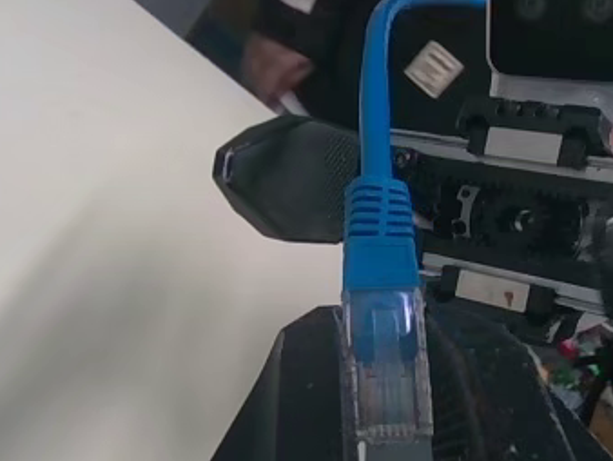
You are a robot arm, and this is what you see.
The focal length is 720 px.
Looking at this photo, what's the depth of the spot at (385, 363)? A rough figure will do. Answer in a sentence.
The spot at (385, 363) sits about 9 centimeters away.

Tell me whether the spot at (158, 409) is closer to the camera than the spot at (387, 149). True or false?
false

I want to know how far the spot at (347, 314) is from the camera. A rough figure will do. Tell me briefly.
Roughly 10 centimeters from the viewpoint.

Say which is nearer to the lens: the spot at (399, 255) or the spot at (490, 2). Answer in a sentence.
The closer one is the spot at (399, 255).

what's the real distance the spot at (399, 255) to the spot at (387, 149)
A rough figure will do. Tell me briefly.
Straight line: 3 centimeters.

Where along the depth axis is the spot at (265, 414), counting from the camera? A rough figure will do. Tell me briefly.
About 7 centimeters.

